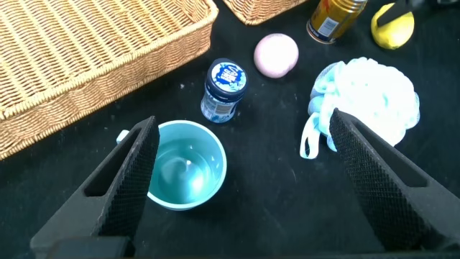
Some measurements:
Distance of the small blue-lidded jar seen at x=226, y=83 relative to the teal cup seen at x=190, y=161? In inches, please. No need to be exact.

4 inches

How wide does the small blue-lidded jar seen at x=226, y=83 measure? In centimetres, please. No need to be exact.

roughly 4 centimetres

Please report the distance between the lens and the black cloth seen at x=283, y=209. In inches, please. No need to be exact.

It's roughly 12 inches from the lens.

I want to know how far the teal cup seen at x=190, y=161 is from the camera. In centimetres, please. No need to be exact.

It's about 29 centimetres away.

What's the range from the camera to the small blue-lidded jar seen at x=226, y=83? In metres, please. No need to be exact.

It's 0.26 metres away.

